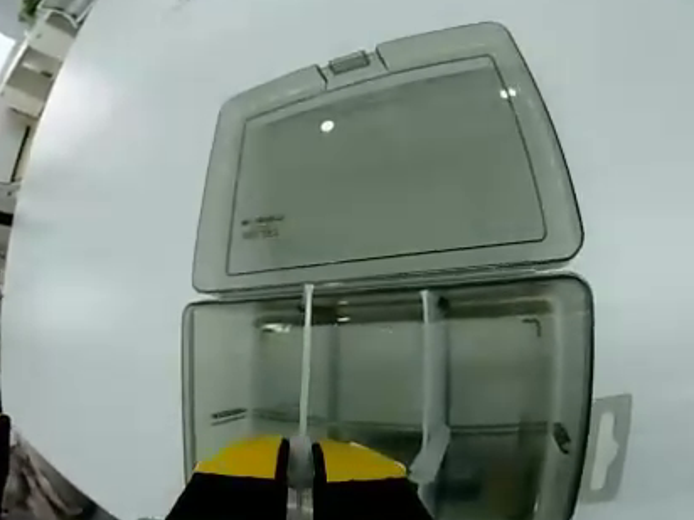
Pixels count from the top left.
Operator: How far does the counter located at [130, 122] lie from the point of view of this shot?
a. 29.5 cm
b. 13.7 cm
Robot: a
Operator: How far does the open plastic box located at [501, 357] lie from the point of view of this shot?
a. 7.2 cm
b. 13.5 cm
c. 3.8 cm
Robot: b
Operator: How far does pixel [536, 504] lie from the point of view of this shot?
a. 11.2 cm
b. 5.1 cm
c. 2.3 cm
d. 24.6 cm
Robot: a
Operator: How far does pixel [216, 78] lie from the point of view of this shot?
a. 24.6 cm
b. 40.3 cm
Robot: a
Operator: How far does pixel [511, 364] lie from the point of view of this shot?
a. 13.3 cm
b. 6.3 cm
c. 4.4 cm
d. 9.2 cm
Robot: a
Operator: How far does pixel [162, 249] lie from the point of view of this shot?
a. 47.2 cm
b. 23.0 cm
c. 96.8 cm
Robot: b
